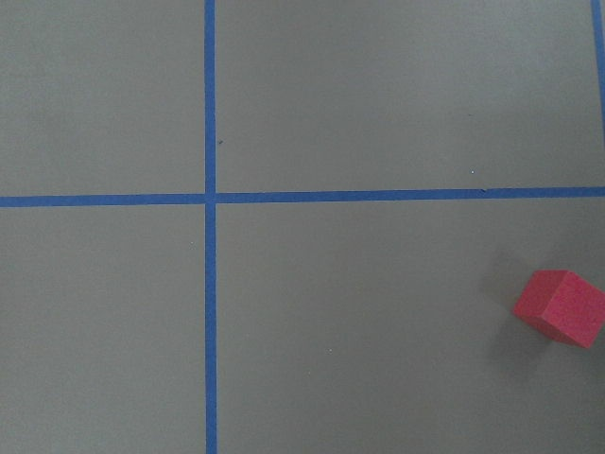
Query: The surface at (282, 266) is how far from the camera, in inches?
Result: I'd estimate 16.7 in.
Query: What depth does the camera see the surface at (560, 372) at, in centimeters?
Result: Depth: 42.4 cm.
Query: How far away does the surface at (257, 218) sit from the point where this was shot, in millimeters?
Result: 427 mm, roughly.
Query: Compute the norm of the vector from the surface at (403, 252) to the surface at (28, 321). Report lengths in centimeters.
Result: Around 36.1 cm.
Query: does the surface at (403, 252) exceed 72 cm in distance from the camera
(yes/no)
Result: No.
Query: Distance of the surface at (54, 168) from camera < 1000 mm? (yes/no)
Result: Yes.
